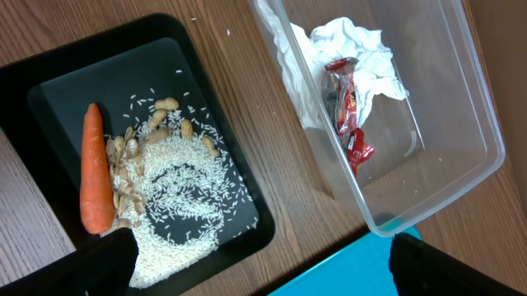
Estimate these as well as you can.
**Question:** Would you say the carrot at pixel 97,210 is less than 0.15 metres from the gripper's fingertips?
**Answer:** no

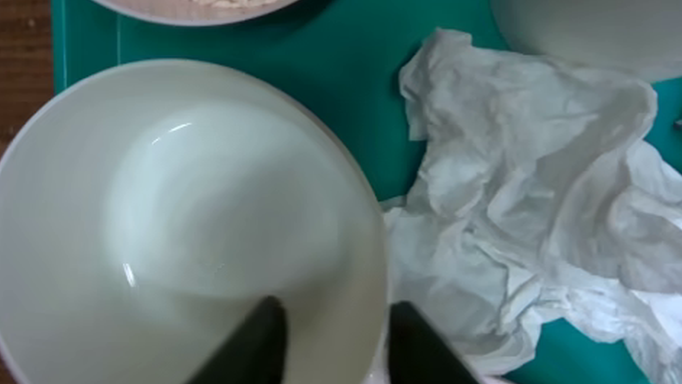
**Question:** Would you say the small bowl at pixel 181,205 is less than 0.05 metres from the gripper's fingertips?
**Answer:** no

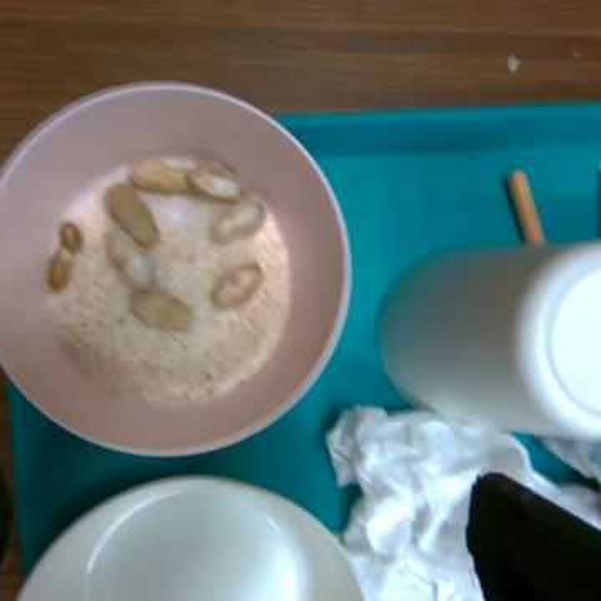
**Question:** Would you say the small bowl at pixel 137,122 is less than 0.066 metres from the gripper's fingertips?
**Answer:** no

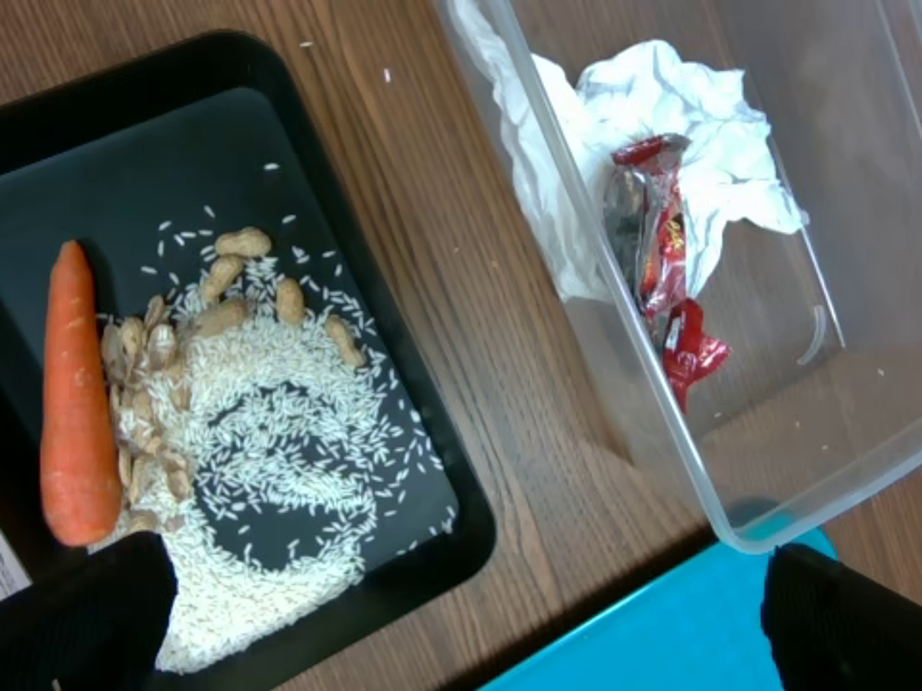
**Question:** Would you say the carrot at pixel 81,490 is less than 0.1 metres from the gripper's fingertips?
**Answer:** no

